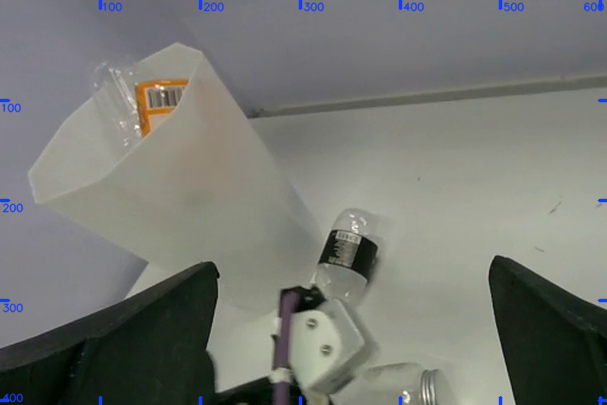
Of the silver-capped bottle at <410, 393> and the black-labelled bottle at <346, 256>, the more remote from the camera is the black-labelled bottle.
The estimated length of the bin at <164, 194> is 31.0 cm.
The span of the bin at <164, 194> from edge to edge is 18.9 cm.
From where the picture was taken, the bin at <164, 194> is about 43.2 cm away.
